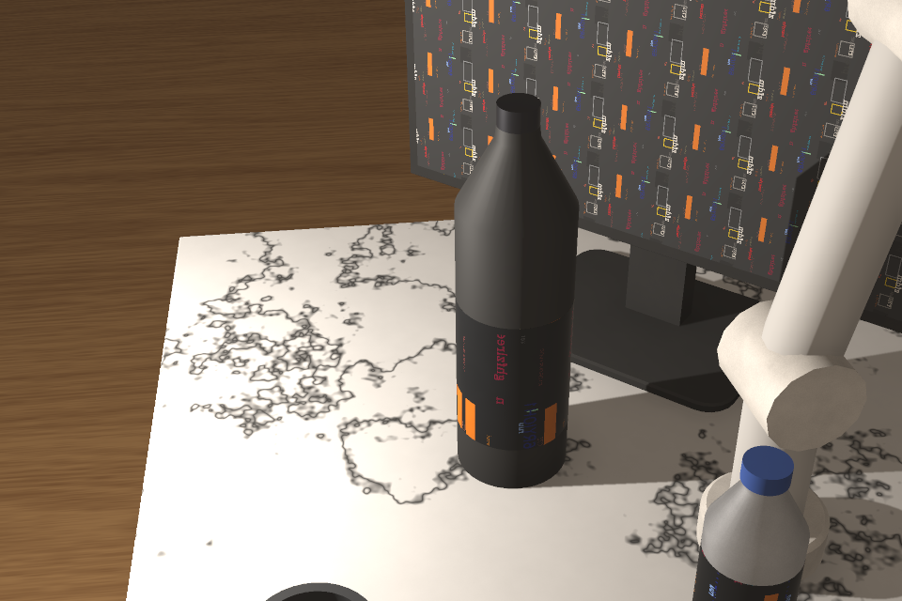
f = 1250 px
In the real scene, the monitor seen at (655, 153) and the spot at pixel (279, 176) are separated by 1.672 metres, point to point.
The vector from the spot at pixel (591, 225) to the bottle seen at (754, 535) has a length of 0.435 metres.
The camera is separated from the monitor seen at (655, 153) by 1.044 metres.
